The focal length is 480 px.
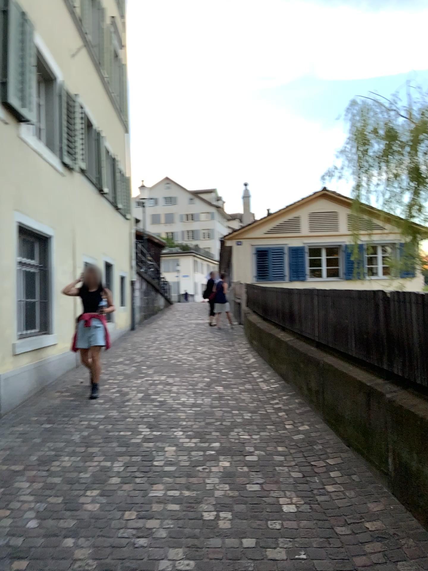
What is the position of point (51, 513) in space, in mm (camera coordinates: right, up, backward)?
(-997, -1440, -2939)

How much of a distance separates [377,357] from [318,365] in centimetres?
127

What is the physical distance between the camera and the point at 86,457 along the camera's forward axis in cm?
383

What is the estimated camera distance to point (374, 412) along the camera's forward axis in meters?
3.33

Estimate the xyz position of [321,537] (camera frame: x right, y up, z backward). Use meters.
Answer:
(0.61, -1.45, -2.68)

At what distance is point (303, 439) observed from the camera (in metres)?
4.17

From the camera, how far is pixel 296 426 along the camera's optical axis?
14.8 feet

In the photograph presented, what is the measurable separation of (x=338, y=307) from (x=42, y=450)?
2832 mm

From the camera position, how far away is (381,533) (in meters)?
2.71

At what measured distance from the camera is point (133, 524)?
9.25ft

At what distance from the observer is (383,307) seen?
3389 mm

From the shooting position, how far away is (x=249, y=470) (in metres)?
3.57

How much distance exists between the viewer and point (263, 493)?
3211mm

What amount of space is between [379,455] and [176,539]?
4.87 feet

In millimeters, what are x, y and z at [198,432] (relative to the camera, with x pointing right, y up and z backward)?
(-135, -1417, -4406)
